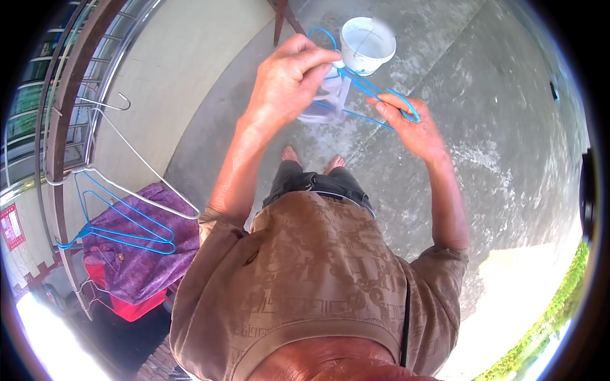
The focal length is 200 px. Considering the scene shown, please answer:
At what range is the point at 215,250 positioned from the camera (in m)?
0.25

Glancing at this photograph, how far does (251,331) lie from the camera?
0.15 meters

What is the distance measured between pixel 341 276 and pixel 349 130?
119.8 cm

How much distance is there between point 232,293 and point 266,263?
0.06 m

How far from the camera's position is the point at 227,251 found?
0.26 metres

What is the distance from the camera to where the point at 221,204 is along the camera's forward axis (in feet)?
0.96

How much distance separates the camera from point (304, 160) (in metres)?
1.31

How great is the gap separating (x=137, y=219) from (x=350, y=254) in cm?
92.0

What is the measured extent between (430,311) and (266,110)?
12.53 inches

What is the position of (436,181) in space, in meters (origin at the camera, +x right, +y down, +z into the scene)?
(0.220, -0.025, 0.252)

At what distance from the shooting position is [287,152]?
129.7cm

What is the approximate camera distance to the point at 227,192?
282 millimetres

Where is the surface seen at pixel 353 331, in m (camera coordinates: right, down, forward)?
(0.048, 0.117, 0.134)

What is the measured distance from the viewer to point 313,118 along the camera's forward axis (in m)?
0.48

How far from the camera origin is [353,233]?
11.04 inches

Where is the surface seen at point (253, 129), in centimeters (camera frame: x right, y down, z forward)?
(-5.2, -8.0, 21.9)

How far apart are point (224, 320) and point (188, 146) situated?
63.75 inches
